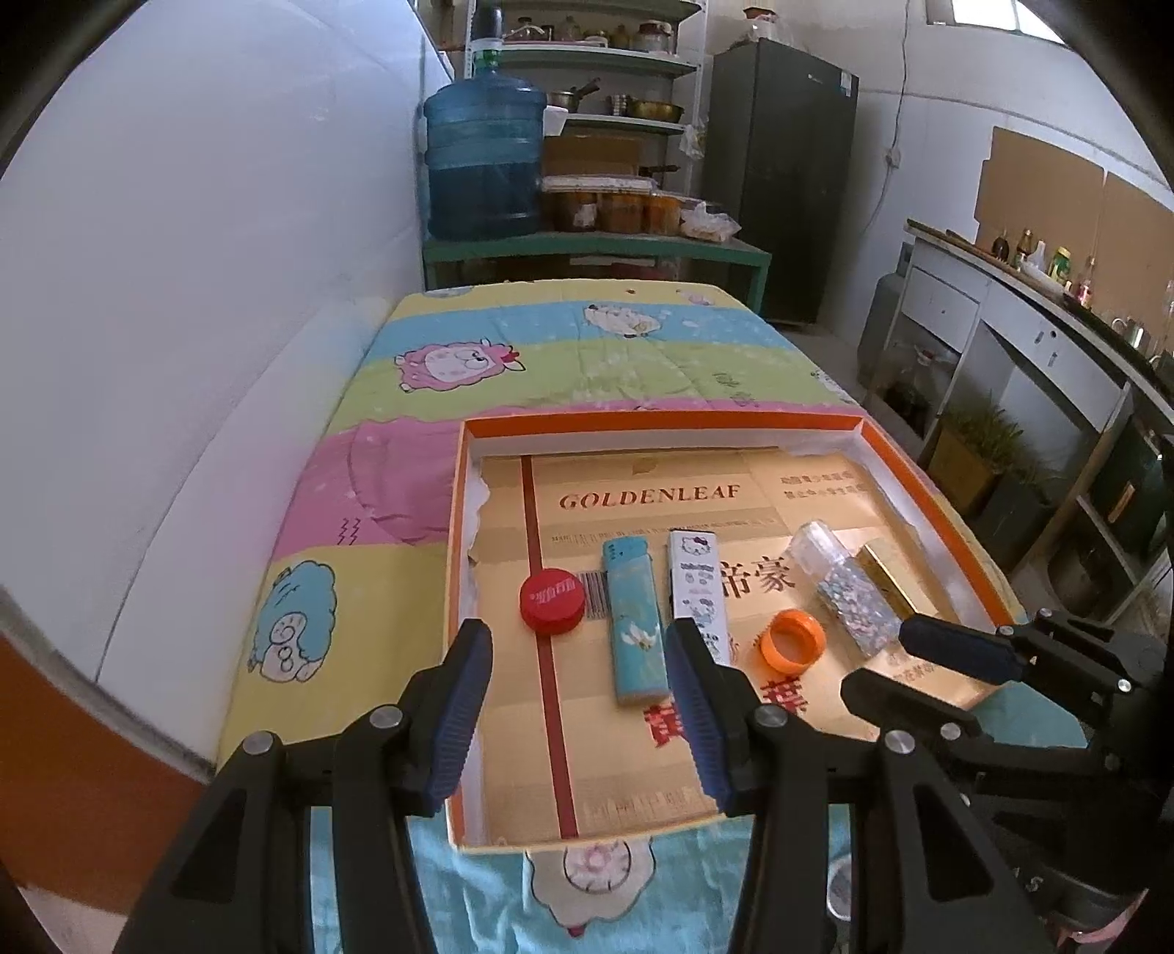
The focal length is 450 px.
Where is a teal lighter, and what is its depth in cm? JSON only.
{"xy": [637, 647], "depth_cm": 18.2}
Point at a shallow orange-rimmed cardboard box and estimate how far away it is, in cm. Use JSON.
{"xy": [560, 766], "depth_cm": 15.6}
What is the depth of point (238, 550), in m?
0.194
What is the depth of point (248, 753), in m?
0.057
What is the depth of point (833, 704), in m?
0.173
